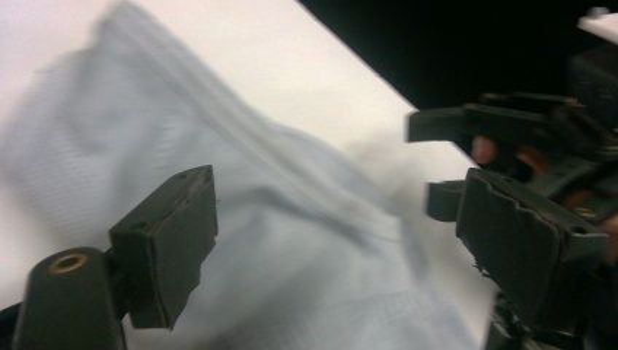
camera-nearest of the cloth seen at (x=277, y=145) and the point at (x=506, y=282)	the point at (x=506, y=282)
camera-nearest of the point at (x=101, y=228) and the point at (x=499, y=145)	the point at (x=101, y=228)
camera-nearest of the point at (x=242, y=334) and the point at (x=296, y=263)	the point at (x=242, y=334)
